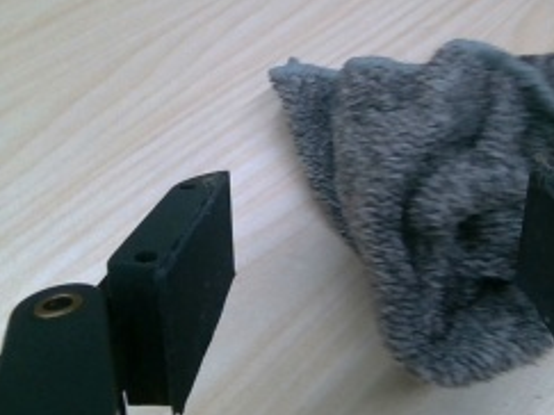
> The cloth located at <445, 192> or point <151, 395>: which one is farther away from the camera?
The cloth located at <445, 192>.
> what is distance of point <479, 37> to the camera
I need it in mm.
230 mm.
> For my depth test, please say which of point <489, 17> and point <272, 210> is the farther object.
Point <489, 17>.
